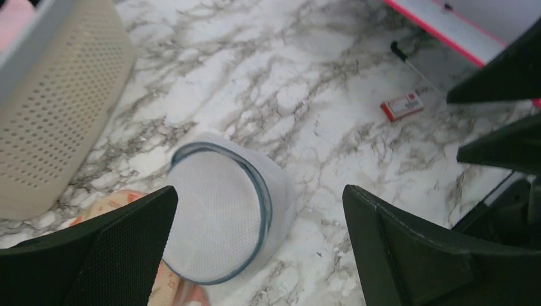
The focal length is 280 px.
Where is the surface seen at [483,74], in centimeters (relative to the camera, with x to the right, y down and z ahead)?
(17.6, -6.9, 22.9)

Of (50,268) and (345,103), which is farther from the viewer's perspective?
(345,103)

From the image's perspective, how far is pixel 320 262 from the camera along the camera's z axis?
1.299 ft

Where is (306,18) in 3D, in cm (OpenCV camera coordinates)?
(7.0, -28.8, 57.4)

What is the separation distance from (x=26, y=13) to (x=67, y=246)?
1.560ft

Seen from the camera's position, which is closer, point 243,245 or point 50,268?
point 50,268

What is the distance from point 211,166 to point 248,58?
0.927ft

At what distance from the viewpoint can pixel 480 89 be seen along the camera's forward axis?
0.779ft

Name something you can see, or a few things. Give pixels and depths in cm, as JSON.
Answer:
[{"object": "pen", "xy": [400, 53], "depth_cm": 55.1}, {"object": "laundry bag", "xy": [220, 217], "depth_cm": 30.9}]

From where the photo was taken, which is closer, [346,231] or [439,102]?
[346,231]

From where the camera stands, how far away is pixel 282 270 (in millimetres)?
388

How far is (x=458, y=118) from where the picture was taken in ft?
1.662

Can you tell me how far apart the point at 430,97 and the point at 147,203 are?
0.553m

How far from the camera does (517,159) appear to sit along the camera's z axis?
179 mm

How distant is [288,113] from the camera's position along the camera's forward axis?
0.485 m

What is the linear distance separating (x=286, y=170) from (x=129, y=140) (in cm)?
25.7

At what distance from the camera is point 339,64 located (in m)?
0.535

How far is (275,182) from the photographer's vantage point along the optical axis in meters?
0.370
